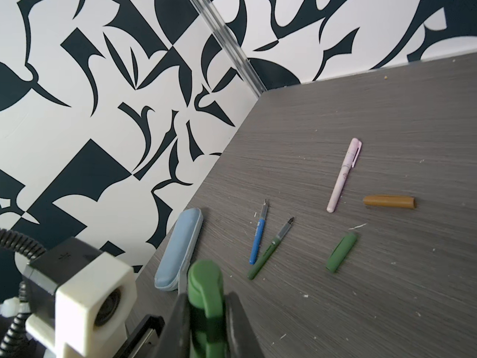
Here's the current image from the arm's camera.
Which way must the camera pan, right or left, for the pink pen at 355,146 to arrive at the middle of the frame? right
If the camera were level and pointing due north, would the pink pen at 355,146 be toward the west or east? east
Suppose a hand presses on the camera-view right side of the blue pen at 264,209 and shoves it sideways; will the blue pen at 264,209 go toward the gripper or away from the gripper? toward the gripper
